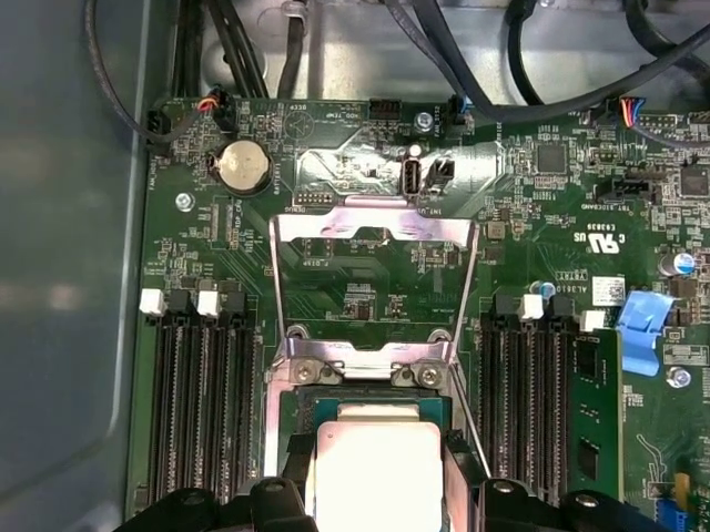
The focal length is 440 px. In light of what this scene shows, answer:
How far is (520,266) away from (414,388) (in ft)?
0.21

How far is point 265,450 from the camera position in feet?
0.54

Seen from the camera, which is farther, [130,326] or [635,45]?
[635,45]

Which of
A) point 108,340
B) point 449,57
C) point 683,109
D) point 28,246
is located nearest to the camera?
point 28,246

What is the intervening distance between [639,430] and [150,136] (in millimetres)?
216

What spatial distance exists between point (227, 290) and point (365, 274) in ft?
0.18

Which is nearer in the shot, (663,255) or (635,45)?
(663,255)

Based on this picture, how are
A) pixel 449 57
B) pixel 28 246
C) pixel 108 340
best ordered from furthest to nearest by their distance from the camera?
pixel 108 340, pixel 449 57, pixel 28 246

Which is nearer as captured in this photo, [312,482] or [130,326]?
[312,482]

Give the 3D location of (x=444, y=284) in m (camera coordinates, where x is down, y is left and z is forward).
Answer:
(0.005, -0.036, 0.172)

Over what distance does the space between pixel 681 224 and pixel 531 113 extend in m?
0.08

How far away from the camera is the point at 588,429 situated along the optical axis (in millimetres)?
151

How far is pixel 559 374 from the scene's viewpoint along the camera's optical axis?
0.16 meters

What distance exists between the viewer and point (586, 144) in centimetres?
17.7

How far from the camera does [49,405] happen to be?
127 millimetres

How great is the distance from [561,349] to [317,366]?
9.2 centimetres

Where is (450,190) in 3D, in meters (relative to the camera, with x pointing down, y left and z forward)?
(-0.032, -0.039, 0.175)

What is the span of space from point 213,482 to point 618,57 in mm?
246

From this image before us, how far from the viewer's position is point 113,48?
15.3 centimetres

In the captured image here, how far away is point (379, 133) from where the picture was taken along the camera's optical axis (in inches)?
6.99

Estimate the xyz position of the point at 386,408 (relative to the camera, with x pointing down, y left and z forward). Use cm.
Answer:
(4.8, -1.2, 15.3)

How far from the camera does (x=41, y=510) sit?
0.410 ft

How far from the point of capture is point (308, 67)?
19.6 cm
